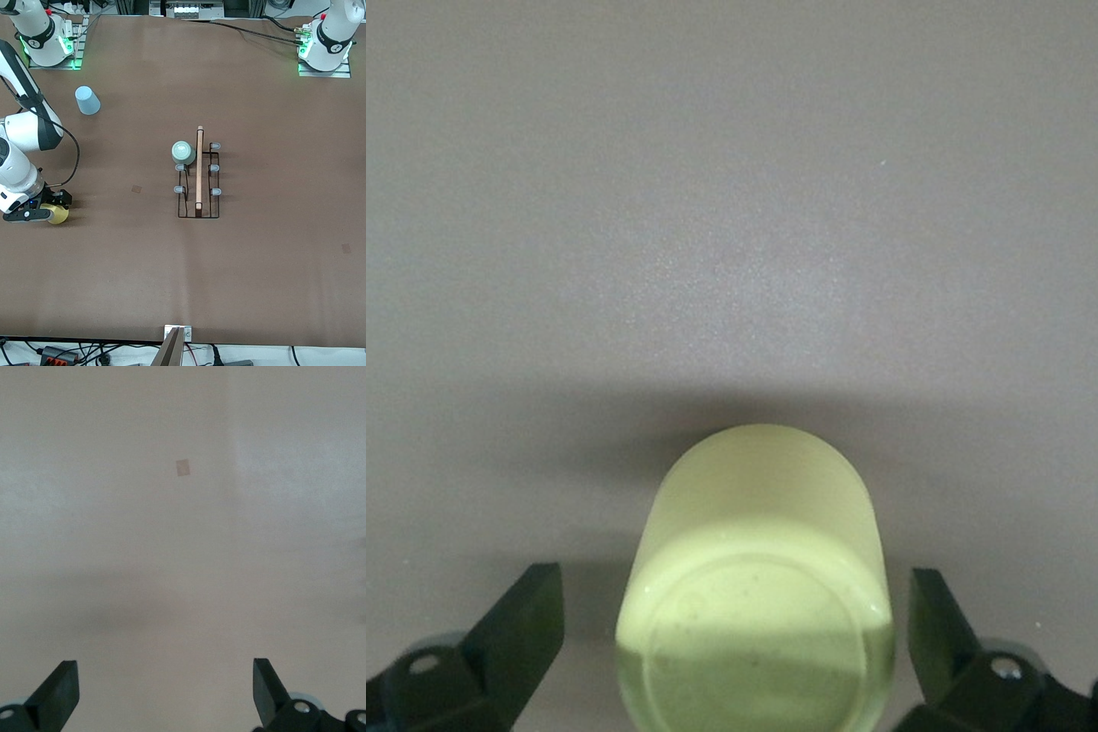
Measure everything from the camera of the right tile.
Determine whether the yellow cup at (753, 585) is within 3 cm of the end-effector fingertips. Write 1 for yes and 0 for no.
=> 0
